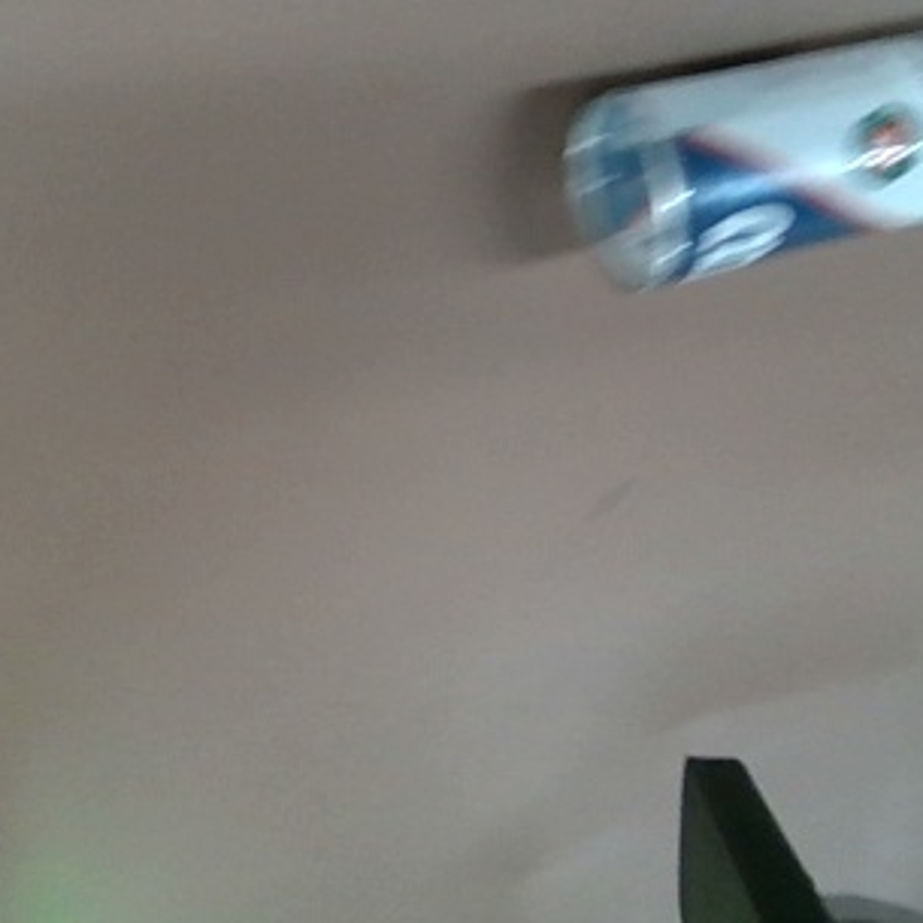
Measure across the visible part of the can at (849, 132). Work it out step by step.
Physical span ≈ 7.3 cm
Endpoints: (832, 45), (869, 229)
Span in the image = √((869 − 832)² + (229 − 45)²) = 188 px
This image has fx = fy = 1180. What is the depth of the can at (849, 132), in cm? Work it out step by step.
Depth = focal length × physical span ÷ span in the image = 1180 × 7.3 ÷ 188 = 45.8 cm
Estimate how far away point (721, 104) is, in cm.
42.6
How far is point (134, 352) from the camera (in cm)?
45.6
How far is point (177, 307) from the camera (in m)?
0.452
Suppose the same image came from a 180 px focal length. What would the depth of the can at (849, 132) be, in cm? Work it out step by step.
Depth = focal length × physical span ÷ span in the image = 180 × 7.3 ÷ 188 = 7.0 cm
